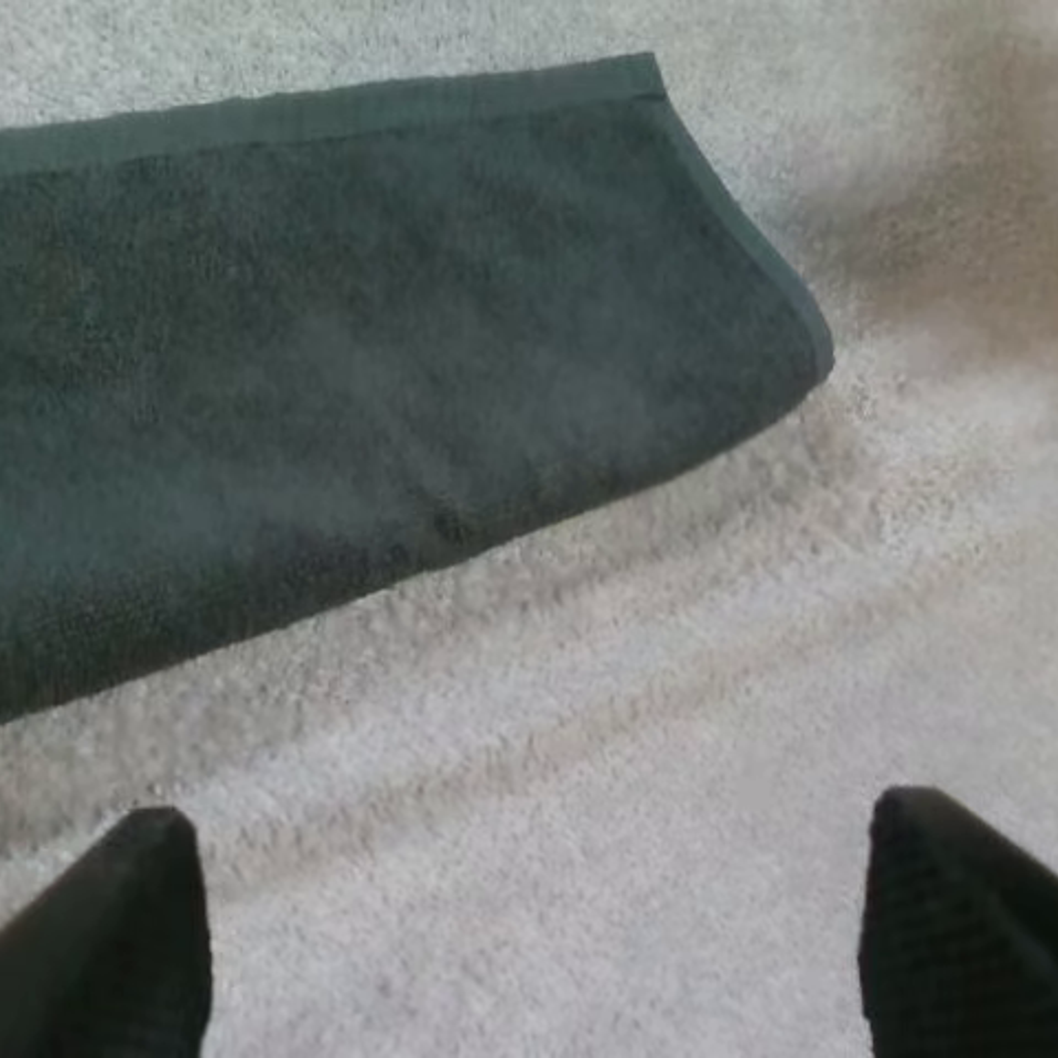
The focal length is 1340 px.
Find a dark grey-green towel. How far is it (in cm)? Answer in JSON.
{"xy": [117, 395], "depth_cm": 33.3}
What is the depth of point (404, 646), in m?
0.352
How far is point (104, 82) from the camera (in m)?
0.358
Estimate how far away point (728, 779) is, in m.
0.388
